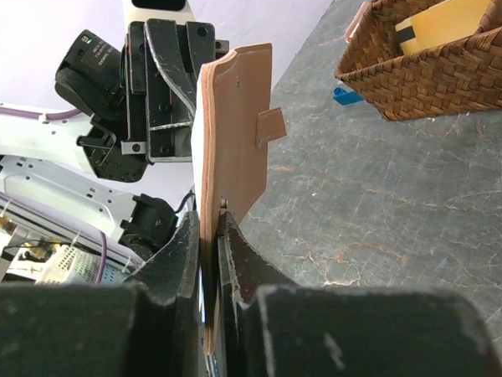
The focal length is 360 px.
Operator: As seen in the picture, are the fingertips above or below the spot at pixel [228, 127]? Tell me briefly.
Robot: In the picture, the fingertips are below the spot at pixel [228, 127].
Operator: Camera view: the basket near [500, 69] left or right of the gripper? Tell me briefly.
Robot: right
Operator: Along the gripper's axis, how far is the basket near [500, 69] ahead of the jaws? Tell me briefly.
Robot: 122 mm along the approach axis.
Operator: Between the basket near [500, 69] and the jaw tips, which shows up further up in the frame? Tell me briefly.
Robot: In the frame, the basket near [500, 69] appears further up.
